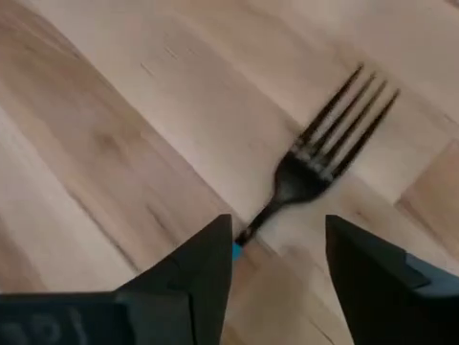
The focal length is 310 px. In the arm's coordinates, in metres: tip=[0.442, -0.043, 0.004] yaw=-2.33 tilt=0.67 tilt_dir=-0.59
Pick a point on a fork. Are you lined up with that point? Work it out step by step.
Fork: at (318, 158)
Spot straight below the gripper: (283, 229)
Offset right in the picture ≈ 0.014 m
Offset up in the picture ≈ 0.027 m
Picture right, in the arm's axes = (cos(yaw), sin(yaw)) = (cos(-2.33), sin(-2.33)) = (-0.688, -0.725)
Picture up, in the arm's axes = (-sin(yaw), cos(yaw)) = (0.725, -0.688)
Move = offset right × picture right + offset up × picture up = 0.014 × (-0.688, -0.725) + 0.027 × (0.725, -0.688) = (0.010, -0.029) m
New position = tip + move = (0.442, -0.043) + (0.010, -0.029) = (0.452, -0.072) m
Distance to move = √(0.010² + (-0.029)²) = 0.031 m
Lined up (within 0.02 m)? 0.031 ≥ 0.02, so no
